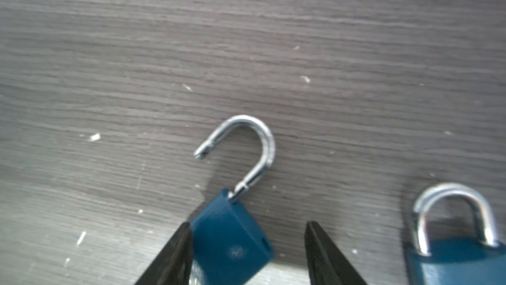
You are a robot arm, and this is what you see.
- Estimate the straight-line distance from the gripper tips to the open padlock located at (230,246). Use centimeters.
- 1.1 cm
